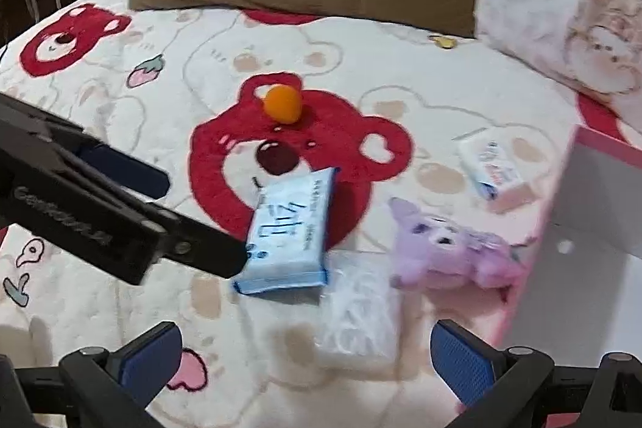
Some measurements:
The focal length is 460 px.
> If the purple plush toy and the orange sponge got mixed up and traded places, where would the orange sponge sit relative to the purple plush toy afterward, right or left?
right
> If I poke the right side of the purple plush toy, as seen in the image, does it move closer to the orange sponge?
yes
> If this photo were converted to a disparity image with closer points shown lighter, which would be lighter, the orange sponge or the purple plush toy?
the purple plush toy
> Would the purple plush toy take up more of the picture if it were relocated to the orange sponge's position?
no
